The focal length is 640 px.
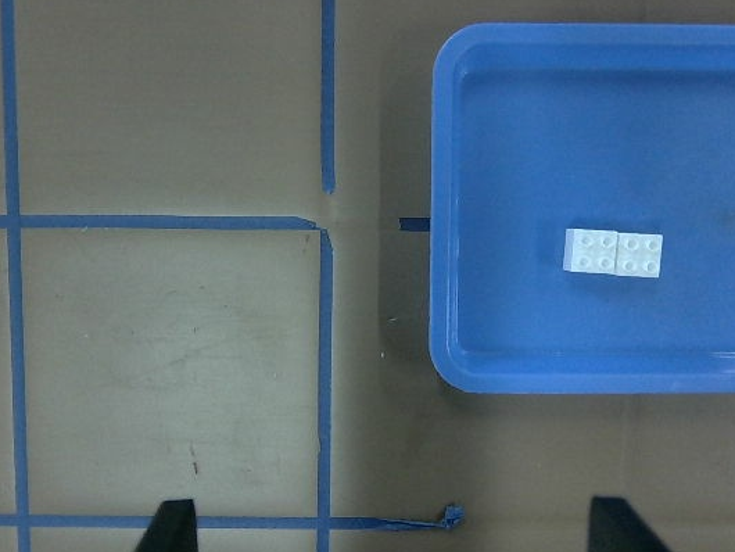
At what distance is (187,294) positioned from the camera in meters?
0.497

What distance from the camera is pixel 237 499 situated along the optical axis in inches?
20.21

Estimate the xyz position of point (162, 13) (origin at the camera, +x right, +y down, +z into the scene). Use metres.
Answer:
(-0.153, -0.197, 0.477)

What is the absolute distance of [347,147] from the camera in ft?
1.610

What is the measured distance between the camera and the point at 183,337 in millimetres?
500

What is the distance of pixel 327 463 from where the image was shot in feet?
1.684

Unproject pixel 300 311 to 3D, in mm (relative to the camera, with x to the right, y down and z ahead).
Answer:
(-53, 28, 501)

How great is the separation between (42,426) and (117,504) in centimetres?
8.6

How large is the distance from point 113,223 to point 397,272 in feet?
0.731

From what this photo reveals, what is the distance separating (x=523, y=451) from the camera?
51.8 centimetres

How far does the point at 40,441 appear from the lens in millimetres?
503

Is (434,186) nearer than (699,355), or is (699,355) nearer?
(434,186)

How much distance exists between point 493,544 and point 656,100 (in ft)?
1.216

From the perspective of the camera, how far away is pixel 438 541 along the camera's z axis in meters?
0.522

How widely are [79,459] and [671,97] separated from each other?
0.540m

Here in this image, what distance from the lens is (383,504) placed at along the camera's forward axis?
0.518 m

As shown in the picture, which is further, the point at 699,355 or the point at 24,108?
the point at 699,355

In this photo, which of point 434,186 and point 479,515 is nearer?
point 434,186

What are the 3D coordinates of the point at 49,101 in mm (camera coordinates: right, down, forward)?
(-241, -132, 480)

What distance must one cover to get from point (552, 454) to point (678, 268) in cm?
17.6

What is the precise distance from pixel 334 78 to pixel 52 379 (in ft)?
1.056
